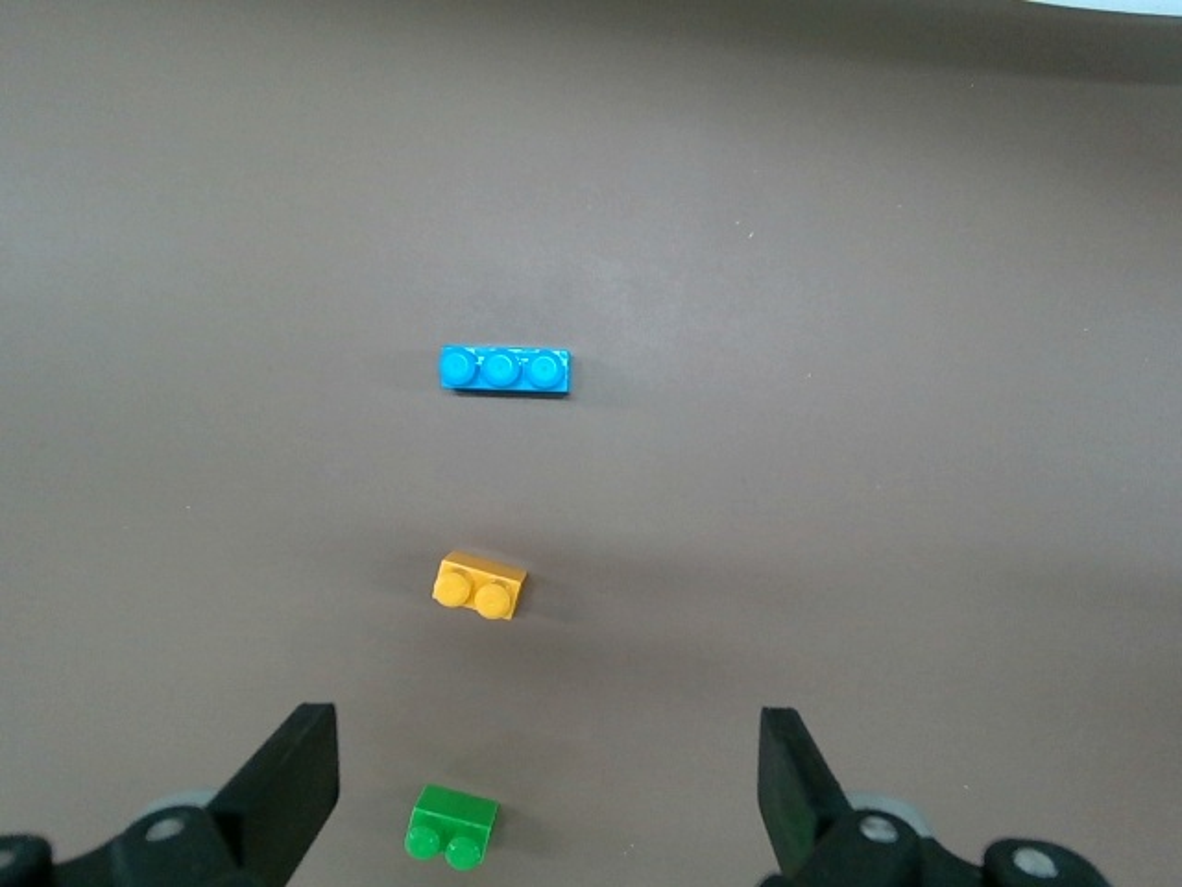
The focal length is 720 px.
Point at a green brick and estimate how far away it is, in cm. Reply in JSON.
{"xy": [451, 826], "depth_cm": 54.9}
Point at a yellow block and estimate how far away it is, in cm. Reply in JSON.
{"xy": [477, 586], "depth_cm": 53.4}
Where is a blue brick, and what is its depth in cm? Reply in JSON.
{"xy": [505, 368], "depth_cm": 52.2}
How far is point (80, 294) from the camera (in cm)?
57.1
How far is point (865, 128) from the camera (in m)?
0.55
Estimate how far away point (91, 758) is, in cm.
59.5
